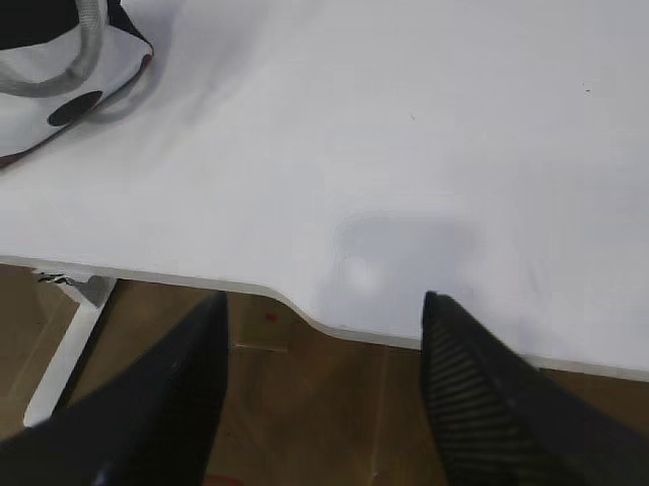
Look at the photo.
<question>Point (425, 90) and point (247, 224): which is further from the camera? Reply in plain English.</question>
<answer>Point (425, 90) is more distant.</answer>
<question>What's the range from the camera to point (348, 117)? Measure in cm. Reply in plain English.</question>
<answer>About 44.0 cm.</answer>
<question>Estimate depth: point (362, 232). Measure in cm. Reply in plain English.</question>
<answer>Somewhere near 36.8 cm.</answer>
<question>Please verify whether the lens is less than 80 cm from point (367, 404). (Y/N)</question>
<answer>N</answer>
<question>Next: depth of point (570, 200) minus depth of point (159, 459). Measure in cm. Reply in plain English.</question>
<answer>Point (570, 200) sits 29.0 cm further back.</answer>
